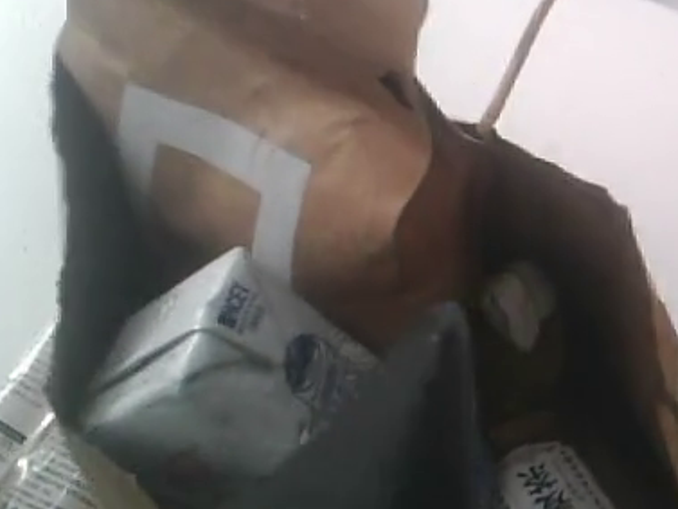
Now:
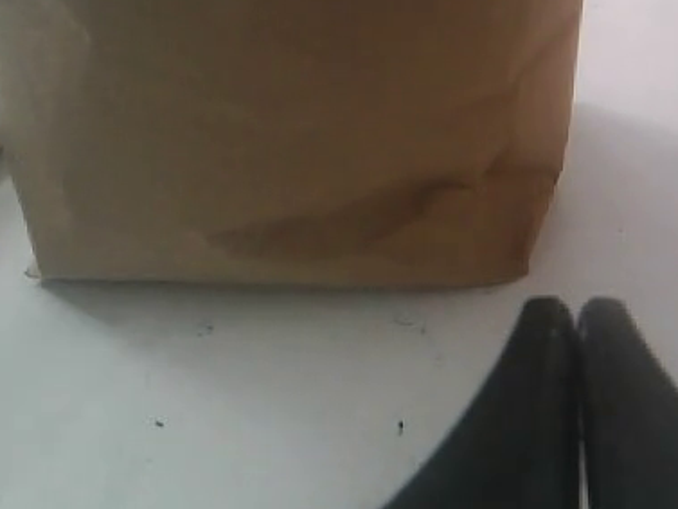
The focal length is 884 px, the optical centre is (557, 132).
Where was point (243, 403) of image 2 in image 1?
out of view
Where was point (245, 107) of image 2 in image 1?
out of view
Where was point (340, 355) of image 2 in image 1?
out of view
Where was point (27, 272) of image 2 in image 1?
out of view
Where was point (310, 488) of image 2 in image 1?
out of view
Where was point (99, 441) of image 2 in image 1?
out of view
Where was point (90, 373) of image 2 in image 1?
out of view
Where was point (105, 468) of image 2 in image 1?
out of view
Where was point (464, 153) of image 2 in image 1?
out of view
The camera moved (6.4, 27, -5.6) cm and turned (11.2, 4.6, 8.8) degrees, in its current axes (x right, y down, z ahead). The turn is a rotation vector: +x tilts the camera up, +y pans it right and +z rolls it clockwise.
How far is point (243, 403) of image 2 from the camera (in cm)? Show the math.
Match in image 1: out of view, so can't triangulate
Depth by eye: about 32.0 cm
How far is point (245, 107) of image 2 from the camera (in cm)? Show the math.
Match in image 1: out of view, so can't triangulate
Depth by eye: about 27.5 cm
